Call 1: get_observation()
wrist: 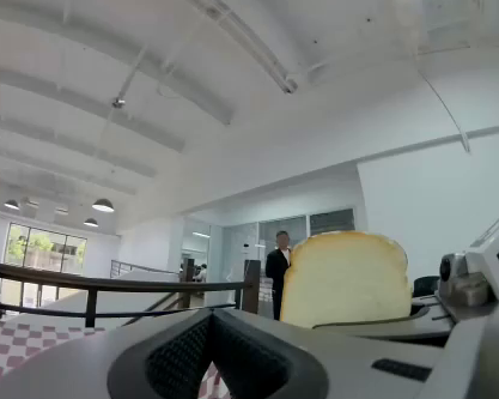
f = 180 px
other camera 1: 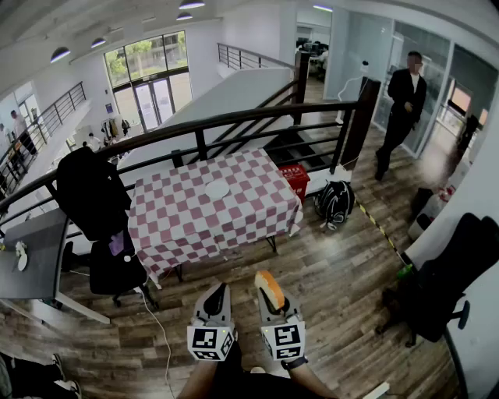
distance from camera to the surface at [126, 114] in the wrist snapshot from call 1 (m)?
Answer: 2.6
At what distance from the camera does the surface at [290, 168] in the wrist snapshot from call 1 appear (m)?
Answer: 2.0
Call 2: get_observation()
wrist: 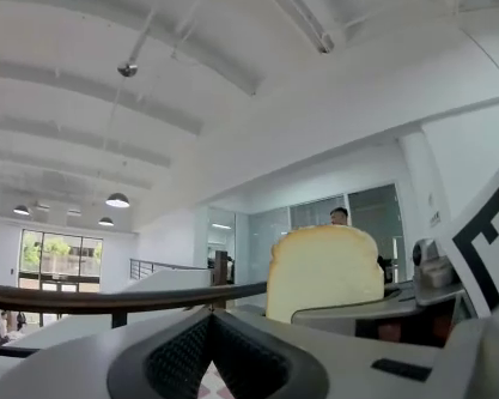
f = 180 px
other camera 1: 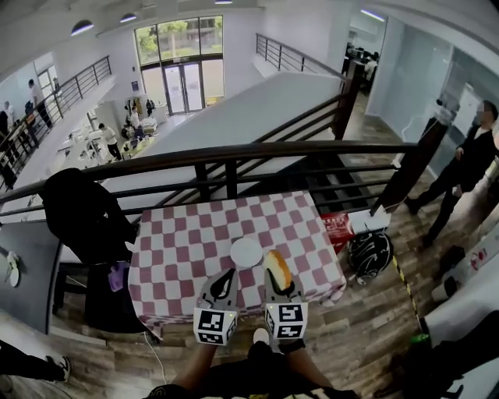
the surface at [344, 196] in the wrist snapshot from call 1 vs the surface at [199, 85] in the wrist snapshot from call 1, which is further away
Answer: surface at [344, 196] in the wrist snapshot from call 1
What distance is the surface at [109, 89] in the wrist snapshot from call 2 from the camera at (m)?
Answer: 2.1
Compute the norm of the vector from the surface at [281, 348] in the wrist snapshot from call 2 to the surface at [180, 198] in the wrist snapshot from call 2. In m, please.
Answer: 3.6
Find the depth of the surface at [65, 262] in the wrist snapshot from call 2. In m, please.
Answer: 3.5
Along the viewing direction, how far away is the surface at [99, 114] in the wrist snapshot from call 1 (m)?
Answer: 2.3
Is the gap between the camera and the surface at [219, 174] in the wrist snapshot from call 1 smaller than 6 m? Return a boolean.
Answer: true
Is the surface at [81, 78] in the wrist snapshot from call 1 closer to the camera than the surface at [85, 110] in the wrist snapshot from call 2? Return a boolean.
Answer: true
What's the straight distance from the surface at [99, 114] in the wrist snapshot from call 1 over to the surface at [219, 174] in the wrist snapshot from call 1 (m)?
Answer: 2.3
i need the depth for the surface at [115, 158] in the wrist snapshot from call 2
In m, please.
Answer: 3.3
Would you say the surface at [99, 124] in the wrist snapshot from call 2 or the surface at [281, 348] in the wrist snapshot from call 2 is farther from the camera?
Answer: surface at [99, 124] in the wrist snapshot from call 2
